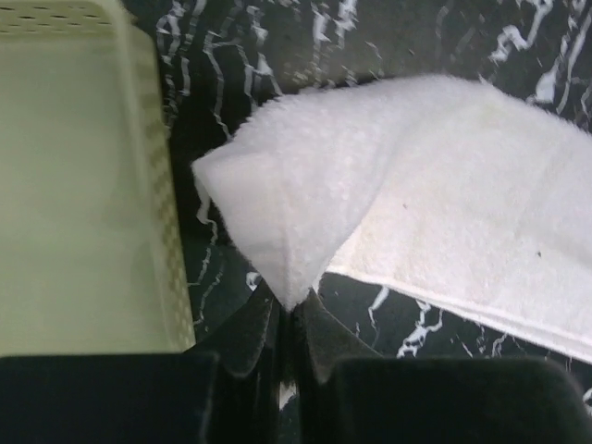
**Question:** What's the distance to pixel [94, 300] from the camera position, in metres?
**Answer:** 0.288 m

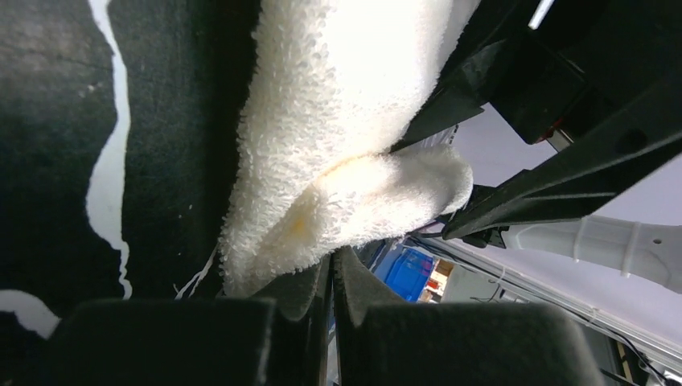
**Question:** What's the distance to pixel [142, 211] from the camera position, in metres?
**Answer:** 0.065 m

